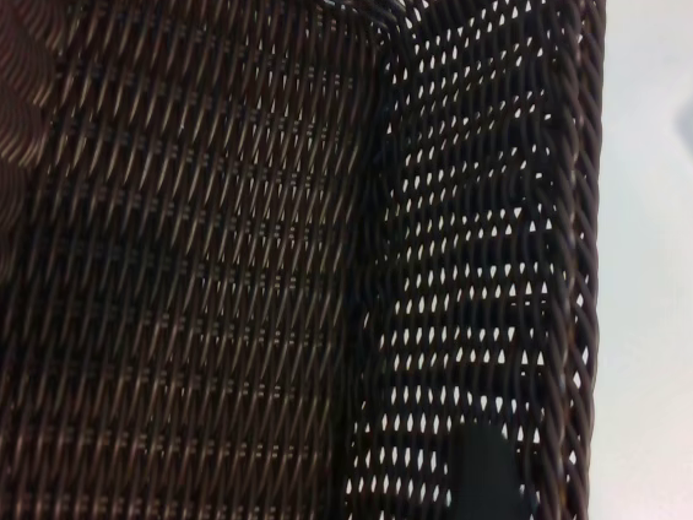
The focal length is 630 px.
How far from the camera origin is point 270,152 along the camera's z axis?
0.228 meters

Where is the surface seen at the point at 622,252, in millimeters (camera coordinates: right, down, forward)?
(131, -4, 301)

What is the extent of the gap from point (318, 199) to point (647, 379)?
182 mm

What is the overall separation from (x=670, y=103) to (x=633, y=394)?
0.147m

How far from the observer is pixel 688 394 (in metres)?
0.305

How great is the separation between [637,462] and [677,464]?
0.076 ft

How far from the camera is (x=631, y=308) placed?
0.981ft

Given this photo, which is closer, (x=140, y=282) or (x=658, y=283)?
(x=140, y=282)

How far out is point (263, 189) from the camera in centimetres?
22.6

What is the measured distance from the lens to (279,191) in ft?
0.749

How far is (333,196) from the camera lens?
23.6 cm

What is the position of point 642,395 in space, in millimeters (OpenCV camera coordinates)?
(137, 63, 296)

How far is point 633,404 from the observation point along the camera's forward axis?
0.294m

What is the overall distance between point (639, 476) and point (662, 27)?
22.1cm

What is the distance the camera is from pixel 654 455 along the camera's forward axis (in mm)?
294

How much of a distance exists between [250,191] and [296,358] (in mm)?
61

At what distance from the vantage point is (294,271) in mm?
229

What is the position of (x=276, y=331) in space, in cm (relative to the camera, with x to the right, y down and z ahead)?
(-2.5, 2.5, 22.4)
